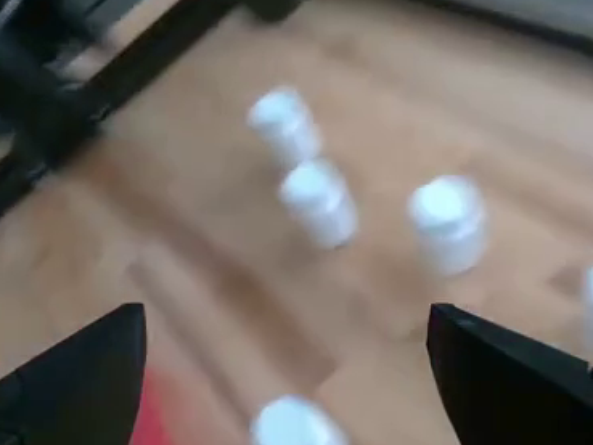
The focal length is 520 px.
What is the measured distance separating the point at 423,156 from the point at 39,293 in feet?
1.345

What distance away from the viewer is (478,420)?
3.59 inches

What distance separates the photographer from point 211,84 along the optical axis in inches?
24.42

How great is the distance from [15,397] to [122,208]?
0.520m

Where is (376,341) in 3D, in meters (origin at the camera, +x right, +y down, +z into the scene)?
(0.058, 0.087, 0.388)

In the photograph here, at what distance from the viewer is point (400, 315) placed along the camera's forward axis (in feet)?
1.290

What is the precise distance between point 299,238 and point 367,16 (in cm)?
28.1

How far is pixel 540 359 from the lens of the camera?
83 millimetres

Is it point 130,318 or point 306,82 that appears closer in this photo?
point 130,318

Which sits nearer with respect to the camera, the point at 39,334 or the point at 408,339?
the point at 408,339

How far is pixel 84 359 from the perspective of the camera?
2.95 inches

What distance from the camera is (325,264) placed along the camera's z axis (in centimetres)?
43.6

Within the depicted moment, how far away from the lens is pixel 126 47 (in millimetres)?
702

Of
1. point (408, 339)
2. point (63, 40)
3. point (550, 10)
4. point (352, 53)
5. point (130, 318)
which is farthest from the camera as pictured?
point (352, 53)

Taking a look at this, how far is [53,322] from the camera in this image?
19.74 inches

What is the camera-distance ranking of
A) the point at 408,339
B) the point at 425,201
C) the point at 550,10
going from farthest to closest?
1. the point at 550,10
2. the point at 408,339
3. the point at 425,201

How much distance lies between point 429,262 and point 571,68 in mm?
214

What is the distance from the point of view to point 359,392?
1.219 feet

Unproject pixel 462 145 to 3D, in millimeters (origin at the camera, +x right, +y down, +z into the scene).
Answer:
(138, -65, 457)

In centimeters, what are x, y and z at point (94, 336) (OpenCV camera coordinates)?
(-3.4, 1.9, 8.4)

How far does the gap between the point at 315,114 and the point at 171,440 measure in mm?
333

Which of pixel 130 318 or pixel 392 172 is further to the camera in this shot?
pixel 392 172

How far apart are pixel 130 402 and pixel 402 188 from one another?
0.384 m
